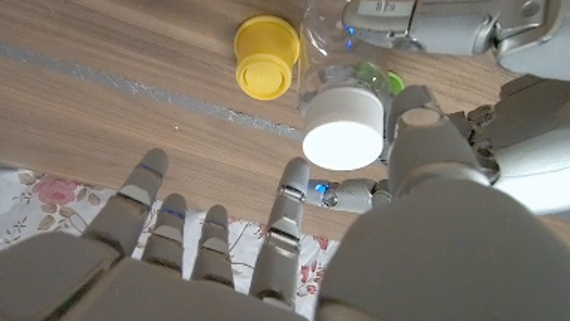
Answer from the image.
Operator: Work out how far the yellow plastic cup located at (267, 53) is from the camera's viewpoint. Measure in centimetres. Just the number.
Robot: 26.7
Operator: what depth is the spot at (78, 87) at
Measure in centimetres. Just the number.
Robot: 32.9
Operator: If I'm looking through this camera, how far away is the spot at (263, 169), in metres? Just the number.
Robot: 0.443
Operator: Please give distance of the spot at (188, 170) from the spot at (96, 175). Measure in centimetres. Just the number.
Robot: 15.7
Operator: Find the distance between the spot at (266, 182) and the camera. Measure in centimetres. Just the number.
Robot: 47.3
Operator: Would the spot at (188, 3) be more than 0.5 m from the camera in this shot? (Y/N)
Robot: N
